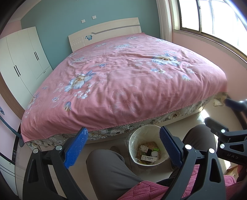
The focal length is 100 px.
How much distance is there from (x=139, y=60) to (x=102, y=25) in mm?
1895

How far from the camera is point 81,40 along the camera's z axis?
1738mm

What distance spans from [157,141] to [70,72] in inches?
36.86

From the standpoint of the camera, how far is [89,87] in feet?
1.522

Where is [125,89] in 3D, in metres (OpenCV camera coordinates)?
(0.002, -0.056, 0.410)

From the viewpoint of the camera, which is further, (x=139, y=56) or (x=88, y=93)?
(x=139, y=56)

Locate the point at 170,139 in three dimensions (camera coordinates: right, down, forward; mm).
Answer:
(46, 38, 81)

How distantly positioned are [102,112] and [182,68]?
511 mm

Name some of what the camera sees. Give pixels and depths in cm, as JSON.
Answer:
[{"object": "pink floral cover", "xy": [123, 73], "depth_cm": 50.1}, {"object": "round white trash bin", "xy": [137, 135], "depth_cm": 55.3}]

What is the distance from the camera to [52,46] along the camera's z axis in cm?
165.9

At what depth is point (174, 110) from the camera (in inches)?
17.98

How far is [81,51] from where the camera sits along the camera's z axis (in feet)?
4.853

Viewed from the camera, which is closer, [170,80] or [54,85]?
[170,80]

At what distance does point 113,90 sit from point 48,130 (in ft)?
1.483

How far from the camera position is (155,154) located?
58.4 cm

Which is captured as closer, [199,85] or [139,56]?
[199,85]

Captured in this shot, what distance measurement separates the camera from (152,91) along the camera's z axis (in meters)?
0.398

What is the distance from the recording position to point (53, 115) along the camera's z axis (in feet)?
1.240
